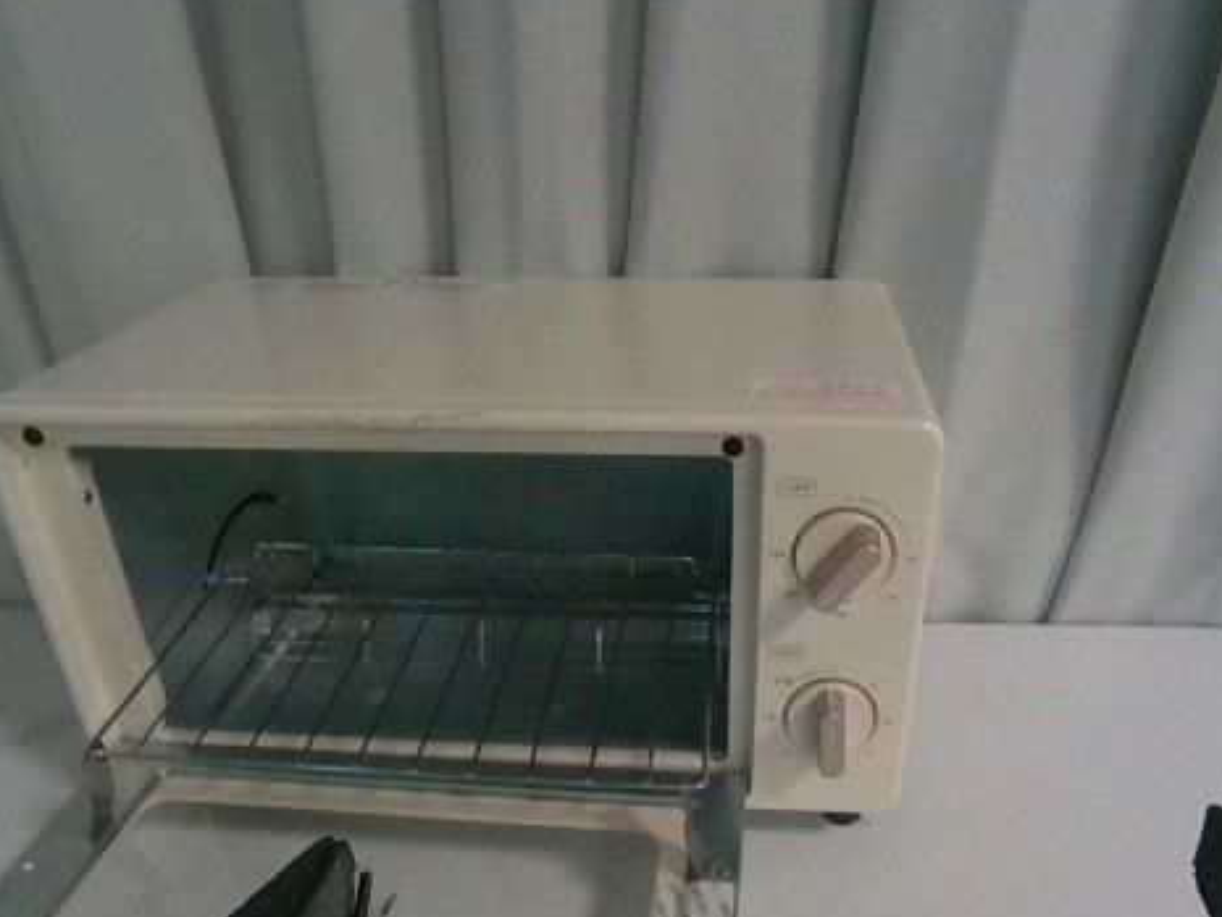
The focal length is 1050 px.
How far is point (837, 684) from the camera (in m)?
0.408
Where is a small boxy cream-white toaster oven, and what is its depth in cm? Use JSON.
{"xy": [505, 584], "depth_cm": 58.1}
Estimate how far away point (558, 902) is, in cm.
43.9
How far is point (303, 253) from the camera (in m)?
0.545
